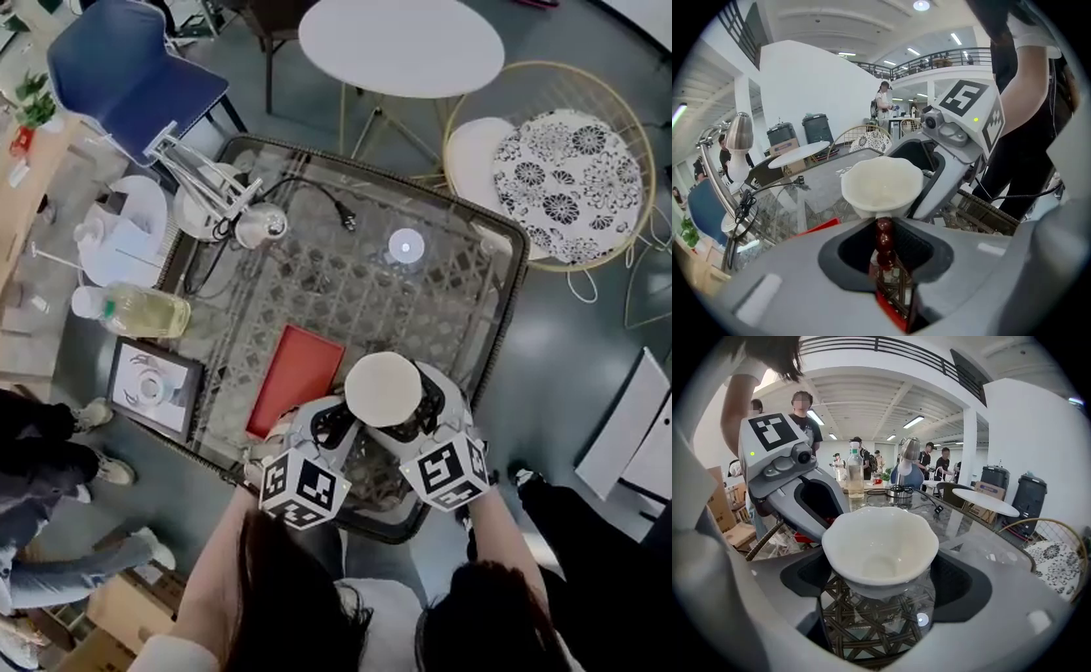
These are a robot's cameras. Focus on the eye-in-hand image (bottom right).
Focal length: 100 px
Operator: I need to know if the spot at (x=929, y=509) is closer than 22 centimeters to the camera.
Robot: No
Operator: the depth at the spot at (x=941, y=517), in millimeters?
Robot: Estimated at 293 millimeters.
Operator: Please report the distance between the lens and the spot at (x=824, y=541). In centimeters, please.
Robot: The depth is 6.3 centimeters.
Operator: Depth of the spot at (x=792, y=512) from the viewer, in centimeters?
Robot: I'd estimate 8.7 centimeters.
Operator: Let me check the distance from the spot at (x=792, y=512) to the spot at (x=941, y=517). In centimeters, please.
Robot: 36.1 centimeters or so.
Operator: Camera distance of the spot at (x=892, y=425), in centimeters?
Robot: The depth is 361.7 centimeters.
